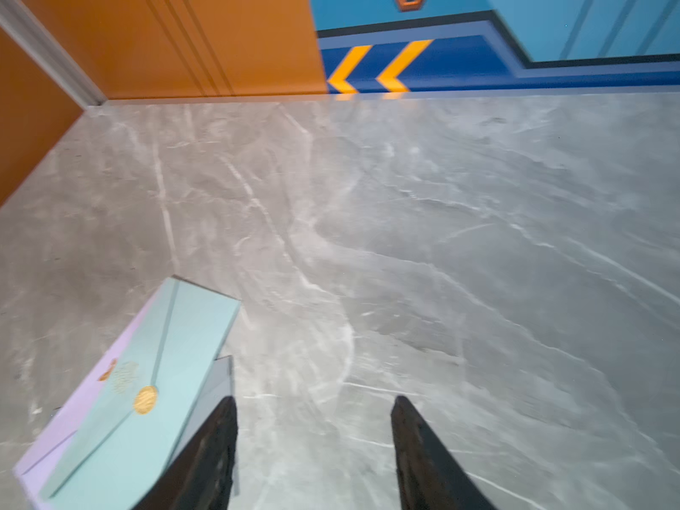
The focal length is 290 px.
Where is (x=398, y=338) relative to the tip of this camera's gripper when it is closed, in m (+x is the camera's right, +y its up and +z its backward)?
(0.062, -0.025, -0.185)

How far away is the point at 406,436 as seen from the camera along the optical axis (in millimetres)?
83

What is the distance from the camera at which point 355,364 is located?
0.276 metres

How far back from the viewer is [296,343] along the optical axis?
11.52 inches

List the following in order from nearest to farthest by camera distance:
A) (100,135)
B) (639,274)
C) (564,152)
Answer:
(639,274), (564,152), (100,135)

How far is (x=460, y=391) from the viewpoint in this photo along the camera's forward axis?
0.833 feet

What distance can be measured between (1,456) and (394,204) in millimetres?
514

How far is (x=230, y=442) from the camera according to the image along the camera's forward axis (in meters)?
0.085

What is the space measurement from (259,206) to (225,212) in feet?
0.165

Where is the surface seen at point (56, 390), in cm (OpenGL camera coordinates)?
(-33.5, -14.9, -31.0)

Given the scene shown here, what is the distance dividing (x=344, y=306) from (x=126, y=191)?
42.8cm

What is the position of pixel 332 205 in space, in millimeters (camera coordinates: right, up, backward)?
(-12, 59, -366)

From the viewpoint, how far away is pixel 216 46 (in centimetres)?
48.0

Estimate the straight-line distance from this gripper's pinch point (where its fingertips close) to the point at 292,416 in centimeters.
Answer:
19.3

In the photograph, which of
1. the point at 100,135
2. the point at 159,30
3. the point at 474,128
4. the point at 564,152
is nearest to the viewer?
the point at 564,152

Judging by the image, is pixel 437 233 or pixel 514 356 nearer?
pixel 514 356

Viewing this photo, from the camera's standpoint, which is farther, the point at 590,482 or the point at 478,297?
the point at 478,297

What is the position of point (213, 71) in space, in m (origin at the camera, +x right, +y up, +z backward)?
(-0.244, 0.330, -0.522)

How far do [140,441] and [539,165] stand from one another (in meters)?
0.503

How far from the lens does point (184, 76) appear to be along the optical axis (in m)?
0.547

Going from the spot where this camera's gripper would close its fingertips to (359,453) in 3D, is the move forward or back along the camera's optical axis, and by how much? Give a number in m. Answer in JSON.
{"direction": "forward", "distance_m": 0.147}

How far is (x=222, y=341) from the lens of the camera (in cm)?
30.4

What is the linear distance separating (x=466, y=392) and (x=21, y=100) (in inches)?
36.21

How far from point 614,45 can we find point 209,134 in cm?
57.4

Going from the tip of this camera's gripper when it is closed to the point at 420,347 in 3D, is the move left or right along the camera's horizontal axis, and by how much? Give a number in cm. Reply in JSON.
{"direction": "right", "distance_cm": 8.1}

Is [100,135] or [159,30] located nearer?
[159,30]

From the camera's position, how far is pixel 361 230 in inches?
13.48
